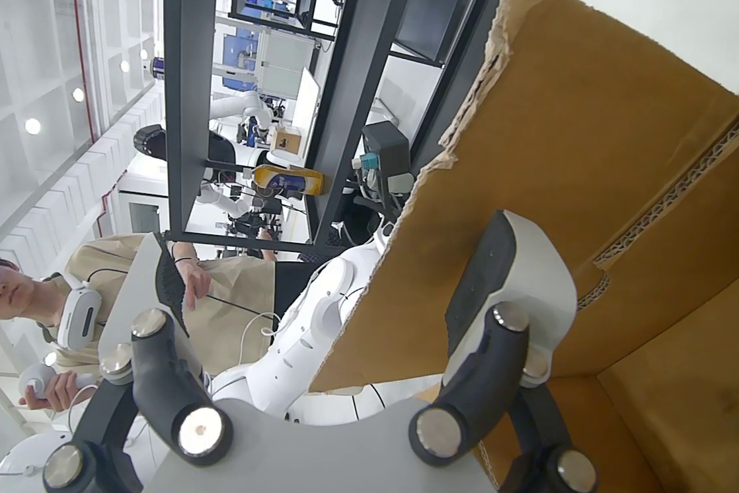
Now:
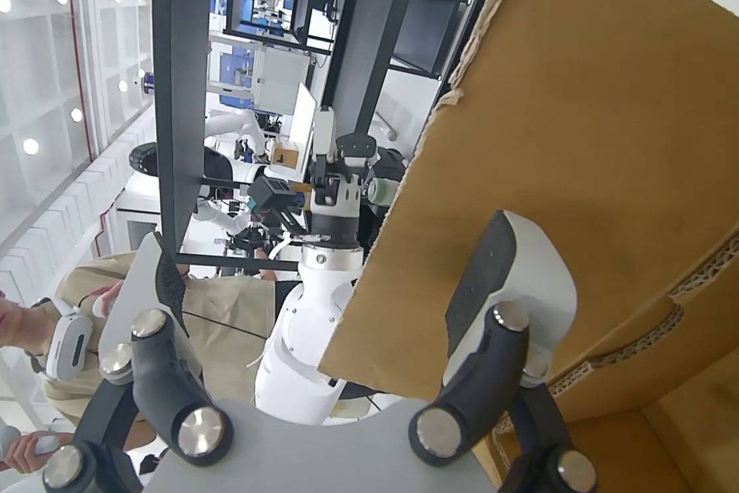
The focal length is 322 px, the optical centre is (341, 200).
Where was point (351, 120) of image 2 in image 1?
[352, 107]
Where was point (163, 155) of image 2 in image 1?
[171, 144]
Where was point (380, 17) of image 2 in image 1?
[381, 9]
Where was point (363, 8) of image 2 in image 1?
out of view
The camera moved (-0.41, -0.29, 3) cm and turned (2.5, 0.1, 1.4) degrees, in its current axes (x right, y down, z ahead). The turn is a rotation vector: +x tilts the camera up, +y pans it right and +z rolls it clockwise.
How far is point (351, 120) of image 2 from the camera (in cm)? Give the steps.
Same point in image 1: (352, 107)
Lens distortion: small
With the camera's turn undone = (352, 107) rotated by (-2.5, -0.1, -1.4) degrees = (349, 122)
Shift in x = 349 - 351 = -2 px, too small to triangulate
Estimated depth ≈ 59.9 cm
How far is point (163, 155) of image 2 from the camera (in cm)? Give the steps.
Same point in image 1: (171, 144)
Lens distortion: small
With the camera's turn undone = (171, 144) rotated by (-2.5, -0.1, -1.4) degrees = (170, 162)
Shift in x = 170 - 163 = 7 px, too small to triangulate
Estimated depth ≈ 53.5 cm
